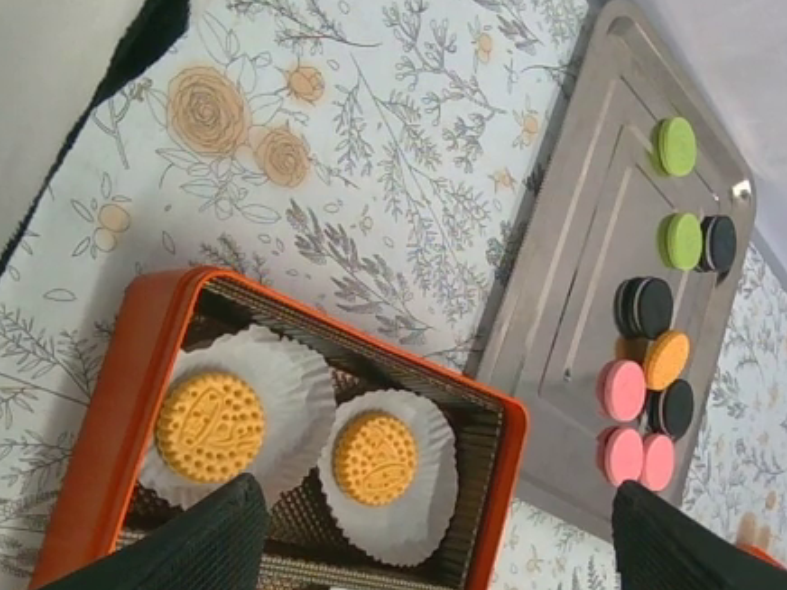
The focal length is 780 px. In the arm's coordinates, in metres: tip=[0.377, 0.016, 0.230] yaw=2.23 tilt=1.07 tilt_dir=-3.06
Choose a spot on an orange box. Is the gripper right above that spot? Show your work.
Orange box: at (107, 426)
Where the gripper would land: (55, 418)
Error right in the image: about 0.012 m
Error up in the image: about -0.003 m
Image right, in the arm's axes = (cos(yaw), sin(yaw)) = (cos(2.23), sin(2.23)) = (-0.612, 0.790)
Image up, in the arm's axes = (-sin(yaw), cos(yaw)) = (-0.790, -0.612)
Move = error right * image right + error up * image up = 0.012 * (-0.612, 0.790) + (-0.003) * (-0.790, -0.612) = (-0.005, 0.011) m
Target = tip + move = (0.377, 0.016) + (-0.005, 0.011) = (0.372, 0.027) m
Length of the move = sqrt((-0.005)^2 + 0.011^2) = 0.012 m
Lined up (within 0.02 m)? 0.012 < 0.02, so yes
